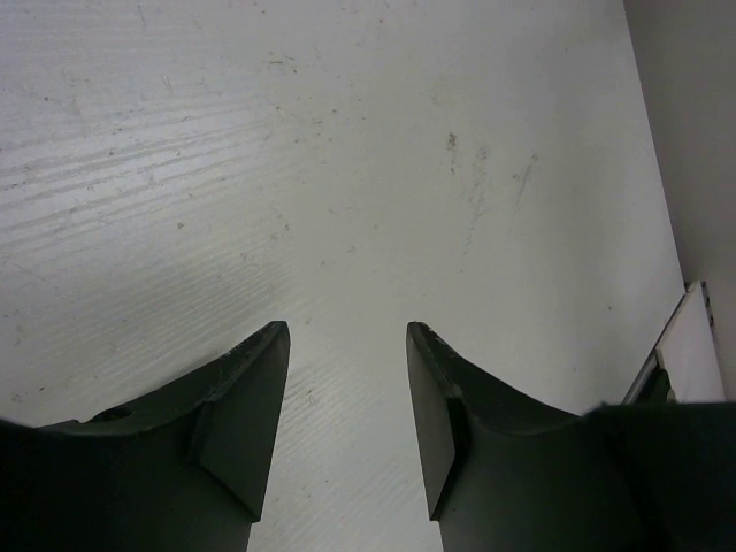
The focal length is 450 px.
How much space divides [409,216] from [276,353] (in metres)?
0.126

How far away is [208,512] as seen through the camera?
0.077 meters

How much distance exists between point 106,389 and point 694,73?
2.135 ft

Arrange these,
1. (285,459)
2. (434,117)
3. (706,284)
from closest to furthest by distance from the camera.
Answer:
(285,459) < (434,117) < (706,284)

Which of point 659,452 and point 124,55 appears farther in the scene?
point 124,55

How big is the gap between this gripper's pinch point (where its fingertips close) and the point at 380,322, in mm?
71

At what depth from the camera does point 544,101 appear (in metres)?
0.348

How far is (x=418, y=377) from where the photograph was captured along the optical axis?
12.0cm

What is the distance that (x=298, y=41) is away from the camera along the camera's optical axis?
0.652 ft

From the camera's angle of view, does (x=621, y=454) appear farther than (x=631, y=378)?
No

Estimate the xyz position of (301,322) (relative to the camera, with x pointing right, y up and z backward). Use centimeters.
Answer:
(-2.4, -1.7, -19.0)

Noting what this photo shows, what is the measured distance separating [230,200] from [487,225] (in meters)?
0.172

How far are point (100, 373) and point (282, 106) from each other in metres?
0.126

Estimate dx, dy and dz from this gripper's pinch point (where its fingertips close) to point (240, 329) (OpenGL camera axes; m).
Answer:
(-0.041, -0.001, -0.022)

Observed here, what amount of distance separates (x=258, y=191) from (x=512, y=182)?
19.6 cm

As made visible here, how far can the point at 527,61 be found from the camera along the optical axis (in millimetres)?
334

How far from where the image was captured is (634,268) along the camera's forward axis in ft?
1.480

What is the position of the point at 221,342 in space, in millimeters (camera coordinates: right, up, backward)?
(-51, -22, -166)

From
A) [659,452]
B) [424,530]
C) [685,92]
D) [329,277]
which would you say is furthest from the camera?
[685,92]

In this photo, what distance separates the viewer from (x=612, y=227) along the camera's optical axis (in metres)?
0.420

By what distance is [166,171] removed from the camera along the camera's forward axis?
0.158 m

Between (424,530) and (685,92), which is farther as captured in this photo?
(685,92)

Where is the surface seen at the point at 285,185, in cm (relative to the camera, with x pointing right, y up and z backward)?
(-3.1, 4.1, -18.9)

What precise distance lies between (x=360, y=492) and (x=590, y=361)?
255 mm

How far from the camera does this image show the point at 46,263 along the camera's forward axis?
133 mm

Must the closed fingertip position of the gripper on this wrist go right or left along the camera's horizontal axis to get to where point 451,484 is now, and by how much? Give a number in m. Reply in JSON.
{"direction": "right", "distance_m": 0.021}

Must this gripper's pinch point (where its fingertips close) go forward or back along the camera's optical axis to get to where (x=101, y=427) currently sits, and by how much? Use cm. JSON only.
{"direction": "back", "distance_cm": 8.4}
